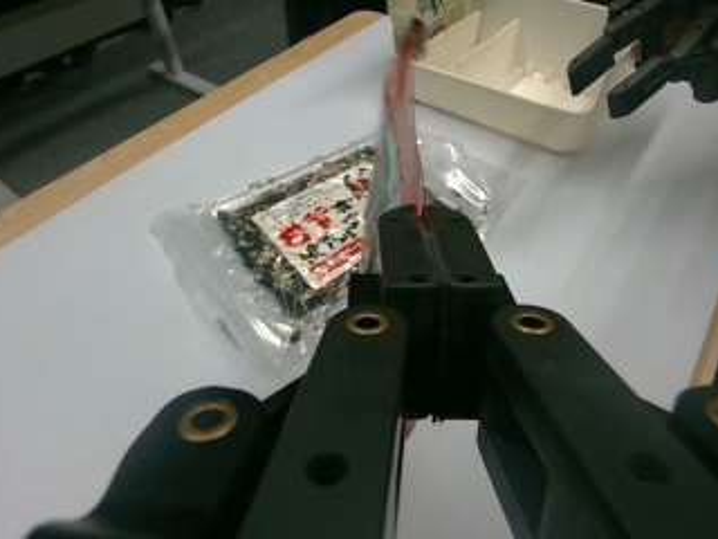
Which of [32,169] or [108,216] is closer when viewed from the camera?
[108,216]

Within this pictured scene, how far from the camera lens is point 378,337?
0.075 metres

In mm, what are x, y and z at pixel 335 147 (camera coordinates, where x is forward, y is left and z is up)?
(495, 23, 124)

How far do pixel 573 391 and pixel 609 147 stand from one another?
49.8cm

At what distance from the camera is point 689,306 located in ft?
1.149

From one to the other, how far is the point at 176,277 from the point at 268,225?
8.2 cm

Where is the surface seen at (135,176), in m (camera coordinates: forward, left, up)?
(0.479, 0.213, 0.089)

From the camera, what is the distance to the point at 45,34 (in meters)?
1.548

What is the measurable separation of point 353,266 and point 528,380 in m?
0.307

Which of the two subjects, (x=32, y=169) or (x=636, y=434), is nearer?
(x=636, y=434)

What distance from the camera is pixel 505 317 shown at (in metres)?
0.078

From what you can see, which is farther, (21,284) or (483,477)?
(21,284)

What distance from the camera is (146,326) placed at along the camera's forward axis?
0.361 metres

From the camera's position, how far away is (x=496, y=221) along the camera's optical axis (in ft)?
1.364

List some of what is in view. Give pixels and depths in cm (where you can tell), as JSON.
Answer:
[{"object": "red packet", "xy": [407, 135]}, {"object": "seaweed packet", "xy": [299, 230], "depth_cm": 39.8}, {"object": "tray", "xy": [494, 102], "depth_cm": 46.9}]

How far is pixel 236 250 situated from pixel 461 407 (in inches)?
12.71

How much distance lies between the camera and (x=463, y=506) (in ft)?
0.886

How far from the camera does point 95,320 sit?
368mm
